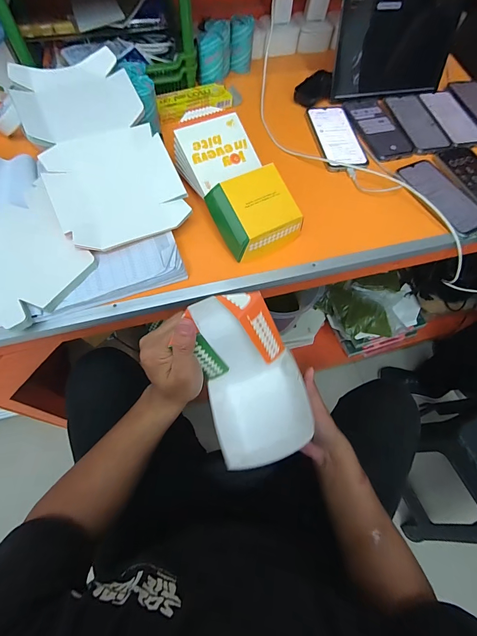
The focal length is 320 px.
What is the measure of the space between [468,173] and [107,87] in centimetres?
63.2

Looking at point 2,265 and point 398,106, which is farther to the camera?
point 398,106

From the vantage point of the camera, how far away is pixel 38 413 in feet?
2.155

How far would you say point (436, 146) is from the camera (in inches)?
24.03

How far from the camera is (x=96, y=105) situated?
49.3cm

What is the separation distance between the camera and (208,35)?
1.964 feet

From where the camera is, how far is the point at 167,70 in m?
0.604

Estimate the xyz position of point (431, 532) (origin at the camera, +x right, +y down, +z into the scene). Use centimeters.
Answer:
(58.7, 65.0, 97.6)

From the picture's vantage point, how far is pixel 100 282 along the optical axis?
17.02 inches

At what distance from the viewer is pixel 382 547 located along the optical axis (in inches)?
15.77

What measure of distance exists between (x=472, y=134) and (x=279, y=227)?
49.3 centimetres

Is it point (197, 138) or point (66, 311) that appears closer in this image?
point (66, 311)

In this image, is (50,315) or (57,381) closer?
(50,315)

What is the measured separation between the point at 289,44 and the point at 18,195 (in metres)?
0.668

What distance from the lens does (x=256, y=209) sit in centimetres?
43.9

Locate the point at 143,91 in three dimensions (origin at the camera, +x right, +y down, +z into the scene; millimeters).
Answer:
(-154, -369, 524)

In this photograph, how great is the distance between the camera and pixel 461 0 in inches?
23.30

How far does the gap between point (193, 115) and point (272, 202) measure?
0.195m

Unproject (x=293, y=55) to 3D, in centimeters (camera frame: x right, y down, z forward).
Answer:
(12.7, -60.8, 74.3)

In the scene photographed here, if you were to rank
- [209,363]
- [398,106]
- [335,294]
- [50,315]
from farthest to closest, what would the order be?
[335,294]
[398,106]
[50,315]
[209,363]

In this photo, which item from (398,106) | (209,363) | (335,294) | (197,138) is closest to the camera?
(209,363)

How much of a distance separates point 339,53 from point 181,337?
65.0 cm

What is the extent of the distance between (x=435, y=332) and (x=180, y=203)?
1118mm
